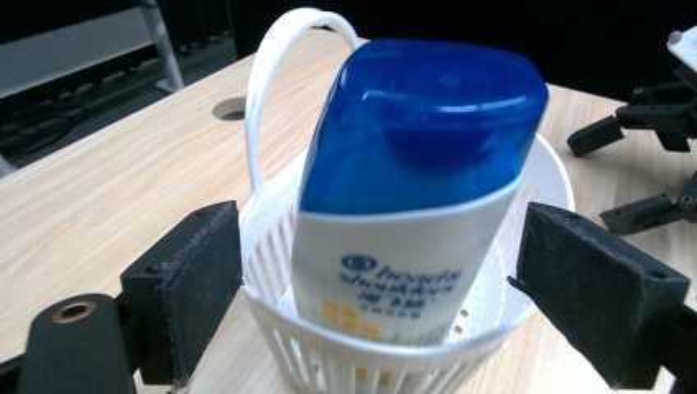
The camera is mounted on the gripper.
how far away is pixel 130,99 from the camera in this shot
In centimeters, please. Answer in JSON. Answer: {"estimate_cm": 164.7}
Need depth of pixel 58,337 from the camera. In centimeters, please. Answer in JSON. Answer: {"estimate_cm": 5.4}
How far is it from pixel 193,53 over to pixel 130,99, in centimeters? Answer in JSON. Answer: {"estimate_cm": 54.0}
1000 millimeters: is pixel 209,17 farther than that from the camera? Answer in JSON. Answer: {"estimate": true}
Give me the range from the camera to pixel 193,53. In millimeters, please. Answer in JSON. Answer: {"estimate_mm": 2023}
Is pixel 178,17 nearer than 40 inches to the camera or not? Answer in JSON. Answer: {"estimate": false}
